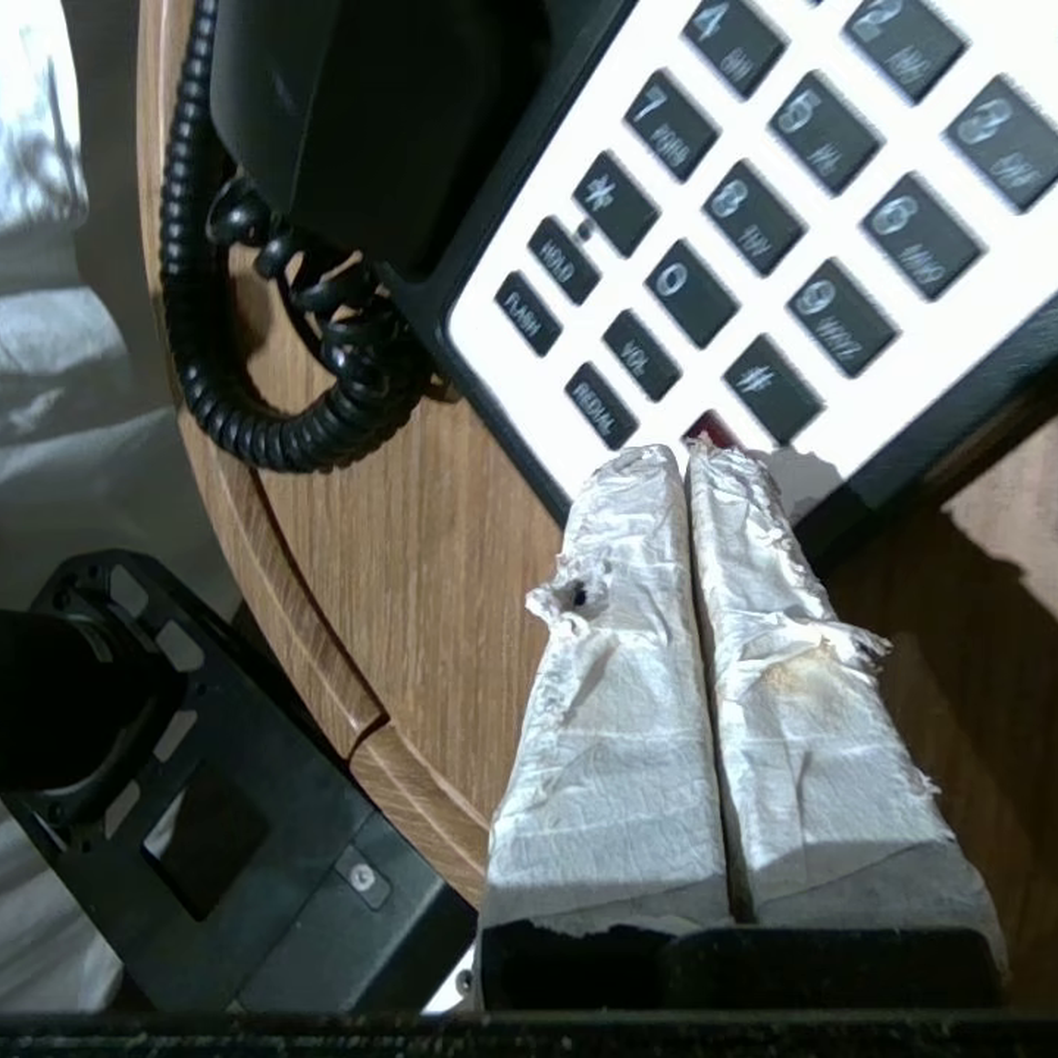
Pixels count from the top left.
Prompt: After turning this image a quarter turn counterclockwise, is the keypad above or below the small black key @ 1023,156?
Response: below

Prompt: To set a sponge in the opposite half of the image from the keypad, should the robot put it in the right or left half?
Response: left

